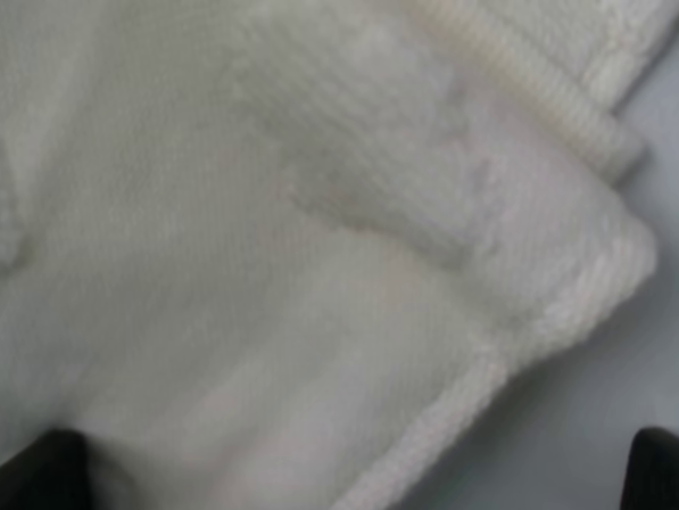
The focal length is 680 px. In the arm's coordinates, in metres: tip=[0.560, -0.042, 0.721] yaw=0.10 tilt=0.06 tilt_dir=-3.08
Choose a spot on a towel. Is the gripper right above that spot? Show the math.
Towel: pixel (251, 352)
Going straight down, the gripper lands at: (354, 454)
Gap right in the image ≈ -0.016 m
Gap up in the image ≈ 0.024 m
Image right, in the arm's axes = (cos(yaw), sin(yaw)) = (cos(0.10), sin(0.10)) = (0.995, 0.100)
Image up, in the arm's axes = (-sin(yaw), cos(yaw)) = (-0.100, 0.995)
Move = gap right × image right + gap up × image up = -0.016 × (0.995, 0.100) + 0.024 × (-0.100, 0.995) = (-0.018, 0.022) m
Target = tip + move = (0.560, -0.042) + (-0.018, 0.022) = (0.542, -0.020) m
Distance to move = √((-0.018)² + 0.022²) = 0.028 m
Lined up (within 0.02 m)? 0.028 ≥ 0.02, so no
